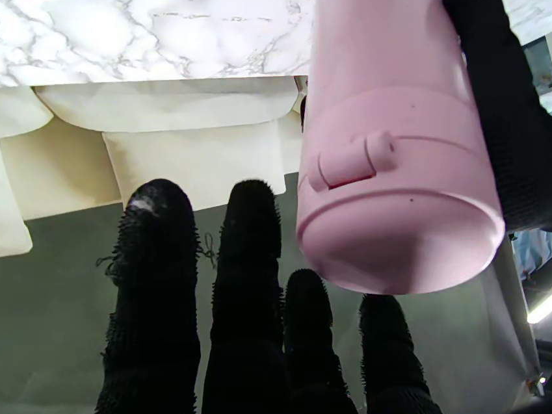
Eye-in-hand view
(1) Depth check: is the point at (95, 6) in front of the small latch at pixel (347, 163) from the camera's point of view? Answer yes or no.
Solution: No
